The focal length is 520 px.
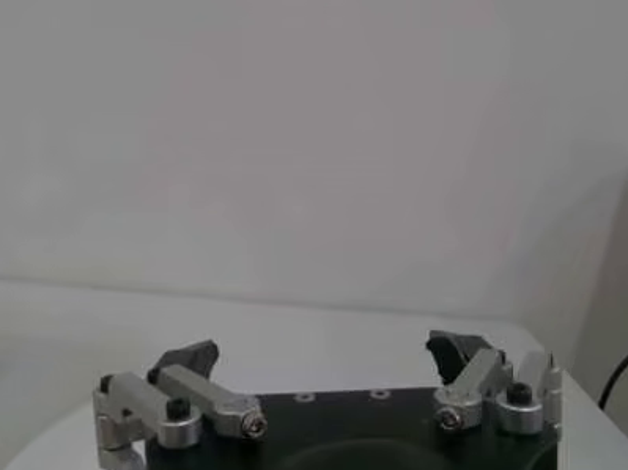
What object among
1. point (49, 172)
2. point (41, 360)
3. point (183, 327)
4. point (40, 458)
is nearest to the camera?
point (40, 458)

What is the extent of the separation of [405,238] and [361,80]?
0.189 meters

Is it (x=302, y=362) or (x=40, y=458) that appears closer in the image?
(x=40, y=458)

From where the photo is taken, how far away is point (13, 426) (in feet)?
1.199

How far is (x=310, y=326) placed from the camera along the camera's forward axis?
1.948ft

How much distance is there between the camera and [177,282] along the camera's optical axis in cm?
65.4

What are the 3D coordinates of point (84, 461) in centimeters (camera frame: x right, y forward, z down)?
(-14.4, 31.9, 14.1)

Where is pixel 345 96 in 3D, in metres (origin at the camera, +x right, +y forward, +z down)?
(0.034, 0.579, -0.155)

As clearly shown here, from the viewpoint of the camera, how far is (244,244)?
0.634m

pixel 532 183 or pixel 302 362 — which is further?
pixel 532 183

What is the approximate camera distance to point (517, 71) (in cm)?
56.2

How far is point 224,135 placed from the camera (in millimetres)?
600

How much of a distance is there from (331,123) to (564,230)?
29.6cm

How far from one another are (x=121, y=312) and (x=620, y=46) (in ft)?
2.029

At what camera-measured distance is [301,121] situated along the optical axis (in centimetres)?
59.0

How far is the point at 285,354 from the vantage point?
1.703 ft

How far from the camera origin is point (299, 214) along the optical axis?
0.621 metres

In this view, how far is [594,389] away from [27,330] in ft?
2.159

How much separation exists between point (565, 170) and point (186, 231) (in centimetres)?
44.7

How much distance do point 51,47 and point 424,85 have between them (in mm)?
429

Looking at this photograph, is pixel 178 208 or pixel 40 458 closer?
pixel 40 458

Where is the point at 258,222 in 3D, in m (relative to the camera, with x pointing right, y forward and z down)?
(-0.067, 0.626, -0.015)

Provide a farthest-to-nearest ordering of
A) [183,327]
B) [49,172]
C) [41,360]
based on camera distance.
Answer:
[49,172]
[183,327]
[41,360]
